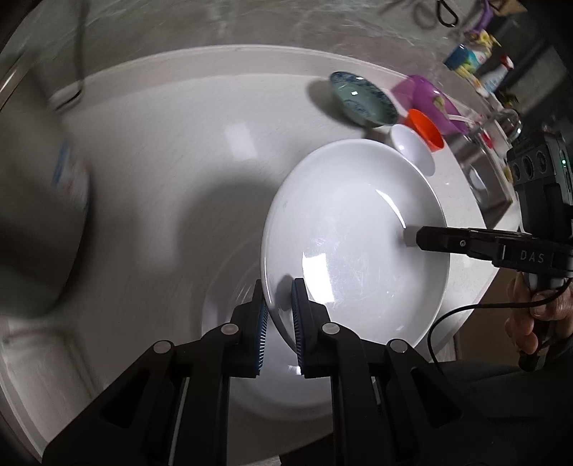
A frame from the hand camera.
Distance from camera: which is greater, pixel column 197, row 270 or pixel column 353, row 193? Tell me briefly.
Pixel column 197, row 270 is more distant.

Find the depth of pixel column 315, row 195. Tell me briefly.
Roughly 12.3 cm from the viewpoint.

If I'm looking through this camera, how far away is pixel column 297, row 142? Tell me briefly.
Roughly 29.0 cm from the viewpoint.

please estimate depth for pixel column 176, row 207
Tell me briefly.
Looks like 21.5 cm.

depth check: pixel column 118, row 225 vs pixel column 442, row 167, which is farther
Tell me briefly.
I'd go with pixel column 442, row 167.

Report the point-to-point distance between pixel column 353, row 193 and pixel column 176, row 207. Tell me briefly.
It comes to 17.7 cm.

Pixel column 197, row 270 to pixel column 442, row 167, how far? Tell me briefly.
Approximately 53.2 cm.

